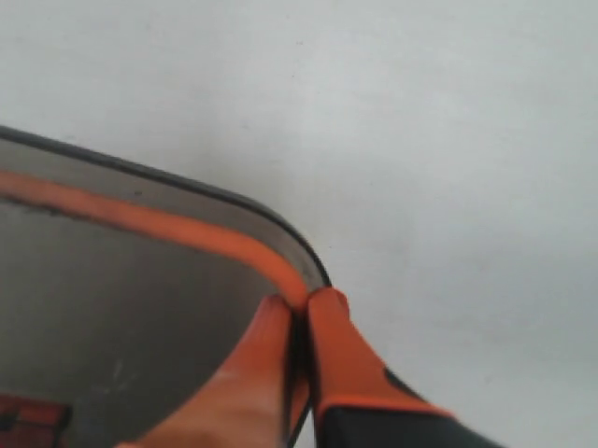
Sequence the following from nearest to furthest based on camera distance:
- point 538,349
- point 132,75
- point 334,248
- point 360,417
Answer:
1. point 360,417
2. point 132,75
3. point 334,248
4. point 538,349

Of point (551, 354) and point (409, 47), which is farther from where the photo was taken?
point (551, 354)

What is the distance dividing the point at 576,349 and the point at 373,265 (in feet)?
0.348

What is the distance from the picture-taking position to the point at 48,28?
0.162m

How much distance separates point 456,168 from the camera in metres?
0.190

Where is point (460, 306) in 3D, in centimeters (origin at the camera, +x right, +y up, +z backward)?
(7.1, -4.5, -20.3)

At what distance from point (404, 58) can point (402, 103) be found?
0.055 ft

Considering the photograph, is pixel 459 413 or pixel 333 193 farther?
pixel 459 413

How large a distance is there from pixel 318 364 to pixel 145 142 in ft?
0.398

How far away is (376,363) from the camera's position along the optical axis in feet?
0.267

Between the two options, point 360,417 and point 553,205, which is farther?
point 553,205

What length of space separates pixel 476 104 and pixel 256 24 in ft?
0.303

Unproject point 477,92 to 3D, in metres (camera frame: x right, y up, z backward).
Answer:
(0.072, 0.044, -0.185)

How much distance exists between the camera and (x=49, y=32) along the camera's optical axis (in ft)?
0.534

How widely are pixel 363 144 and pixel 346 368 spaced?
118 mm

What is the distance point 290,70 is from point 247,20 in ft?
0.077

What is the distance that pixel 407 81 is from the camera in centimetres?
18.1

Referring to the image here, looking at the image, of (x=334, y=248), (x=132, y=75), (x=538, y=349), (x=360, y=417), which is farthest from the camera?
(x=538, y=349)

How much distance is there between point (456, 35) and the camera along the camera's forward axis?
180 millimetres

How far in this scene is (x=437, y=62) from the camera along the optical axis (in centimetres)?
18.1

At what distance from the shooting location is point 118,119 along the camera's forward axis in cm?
17.1

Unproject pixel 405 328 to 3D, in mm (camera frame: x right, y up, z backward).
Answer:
(47, -54, -202)

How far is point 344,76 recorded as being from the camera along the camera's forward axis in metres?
0.178
